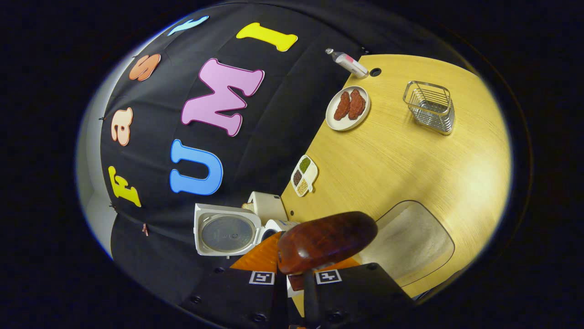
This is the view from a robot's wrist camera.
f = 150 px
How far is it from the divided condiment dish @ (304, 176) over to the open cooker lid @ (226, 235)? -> About 41.7 centimeters.
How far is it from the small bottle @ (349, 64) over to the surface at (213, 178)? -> About 84.4 centimeters.
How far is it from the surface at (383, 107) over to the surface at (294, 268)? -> About 49.5 centimeters.
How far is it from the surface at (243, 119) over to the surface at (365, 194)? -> About 59.0 centimeters.
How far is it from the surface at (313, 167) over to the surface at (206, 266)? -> About 127.4 centimeters.
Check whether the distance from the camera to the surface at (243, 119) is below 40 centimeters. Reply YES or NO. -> NO
